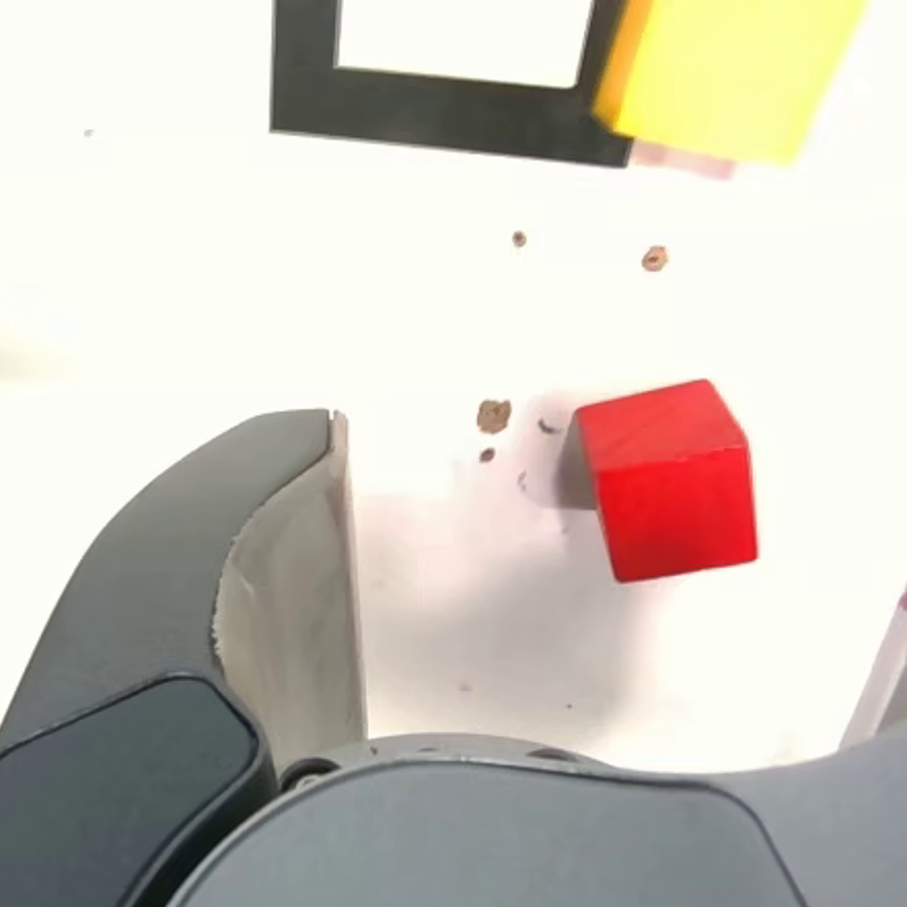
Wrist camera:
- Is the red cube seen at [663, 451] more than 8 centimeters in width?
- No
- left or right: which way must the yellow block seen at [708, 77] shift to be centred horizontally in the frame?
- Left
- Vertical direction only, in the image: which way is the red cube seen at [663, 451] from the yellow block seen at [708, 77], up or down?
- Down
- Which way, right or left, should the red cube seen at [663, 451] be shifted to be centred horizontally in the image?
- Left
